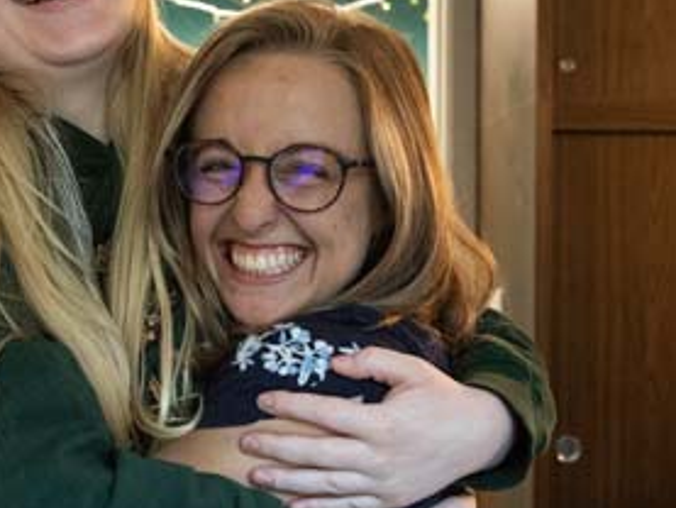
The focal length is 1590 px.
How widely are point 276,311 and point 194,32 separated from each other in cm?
291

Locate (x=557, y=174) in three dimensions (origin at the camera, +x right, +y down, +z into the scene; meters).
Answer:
(0.49, -0.18, 3.64)

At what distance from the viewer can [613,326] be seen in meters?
3.63

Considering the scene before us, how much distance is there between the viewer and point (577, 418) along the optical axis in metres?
3.62

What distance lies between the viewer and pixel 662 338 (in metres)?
3.64

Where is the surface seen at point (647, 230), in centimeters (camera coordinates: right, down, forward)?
(69, -5, 365)

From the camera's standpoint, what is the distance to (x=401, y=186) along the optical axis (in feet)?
4.16

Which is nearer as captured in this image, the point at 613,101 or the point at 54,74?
the point at 54,74

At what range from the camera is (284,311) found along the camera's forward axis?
4.13 feet

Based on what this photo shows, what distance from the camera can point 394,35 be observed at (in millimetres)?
1310

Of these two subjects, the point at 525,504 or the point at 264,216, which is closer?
the point at 264,216

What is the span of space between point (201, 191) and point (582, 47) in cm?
252

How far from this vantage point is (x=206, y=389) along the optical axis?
118cm

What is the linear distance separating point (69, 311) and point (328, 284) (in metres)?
0.26

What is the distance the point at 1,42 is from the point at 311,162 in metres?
0.27

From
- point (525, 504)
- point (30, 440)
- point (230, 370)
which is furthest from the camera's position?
point (525, 504)

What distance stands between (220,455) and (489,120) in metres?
2.68

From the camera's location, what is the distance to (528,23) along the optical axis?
332cm

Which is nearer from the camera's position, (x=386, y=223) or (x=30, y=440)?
(x=30, y=440)

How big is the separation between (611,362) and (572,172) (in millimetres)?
435

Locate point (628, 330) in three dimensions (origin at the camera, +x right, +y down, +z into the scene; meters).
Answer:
(0.64, 0.17, 3.63)

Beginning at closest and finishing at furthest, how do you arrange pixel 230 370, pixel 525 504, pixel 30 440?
pixel 30 440
pixel 230 370
pixel 525 504

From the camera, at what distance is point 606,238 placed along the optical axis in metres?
3.64
